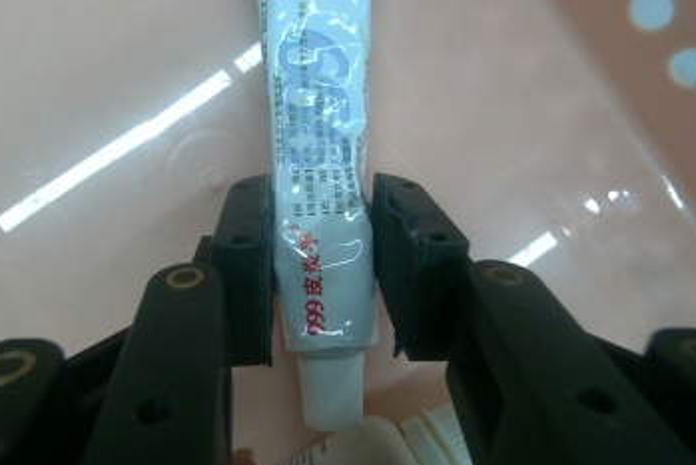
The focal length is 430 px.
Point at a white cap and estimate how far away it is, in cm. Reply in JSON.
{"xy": [330, 376], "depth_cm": 9.5}
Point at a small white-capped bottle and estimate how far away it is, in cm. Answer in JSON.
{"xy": [381, 456], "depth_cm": 9.2}
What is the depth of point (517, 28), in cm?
11.0
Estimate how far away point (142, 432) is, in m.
0.05
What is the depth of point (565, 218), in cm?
11.2
